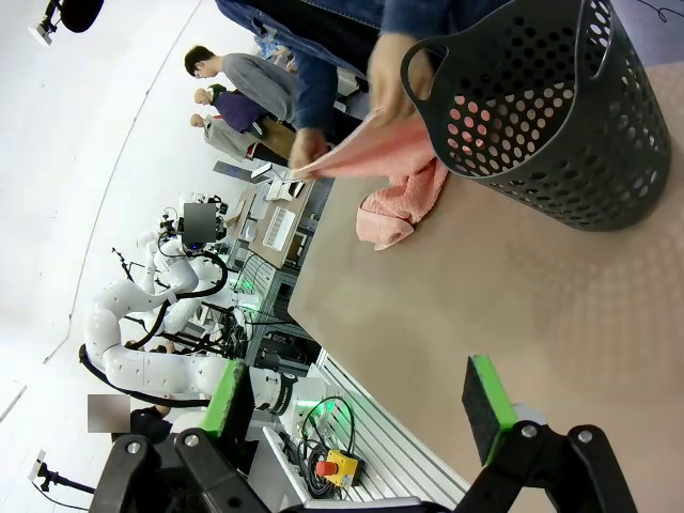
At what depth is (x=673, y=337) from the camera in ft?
0.889

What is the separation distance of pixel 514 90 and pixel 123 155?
3.702m

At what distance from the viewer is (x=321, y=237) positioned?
1199 millimetres

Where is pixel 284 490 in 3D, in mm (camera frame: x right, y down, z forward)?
(-177, 685, 1027)

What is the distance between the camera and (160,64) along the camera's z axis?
314.3cm

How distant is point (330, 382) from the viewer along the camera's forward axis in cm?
113.6

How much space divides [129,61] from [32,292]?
249.6 cm

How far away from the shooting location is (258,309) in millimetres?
2155

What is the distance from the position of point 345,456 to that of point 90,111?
12.317 feet

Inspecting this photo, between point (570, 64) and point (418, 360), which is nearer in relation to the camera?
point (570, 64)

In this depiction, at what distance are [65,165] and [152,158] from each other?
0.910 metres

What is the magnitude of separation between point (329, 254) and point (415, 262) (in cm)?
42.1

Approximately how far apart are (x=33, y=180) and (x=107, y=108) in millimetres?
1025

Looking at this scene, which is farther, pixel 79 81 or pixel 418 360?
pixel 79 81

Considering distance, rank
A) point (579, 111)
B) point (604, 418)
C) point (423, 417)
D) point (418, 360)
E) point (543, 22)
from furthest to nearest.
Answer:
point (418, 360) → point (423, 417) → point (543, 22) → point (604, 418) → point (579, 111)

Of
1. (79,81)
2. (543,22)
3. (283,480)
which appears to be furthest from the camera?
(79,81)

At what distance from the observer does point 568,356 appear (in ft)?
1.246

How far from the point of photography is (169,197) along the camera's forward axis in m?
3.452

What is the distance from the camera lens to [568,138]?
0.244 m

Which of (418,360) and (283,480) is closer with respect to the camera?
(418,360)

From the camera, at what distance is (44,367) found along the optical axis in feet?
9.726

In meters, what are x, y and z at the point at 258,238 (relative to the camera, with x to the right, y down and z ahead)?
(-0.565, -0.164, 2.528)

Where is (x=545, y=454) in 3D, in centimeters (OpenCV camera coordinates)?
(5.7, 5.4, 9.0)
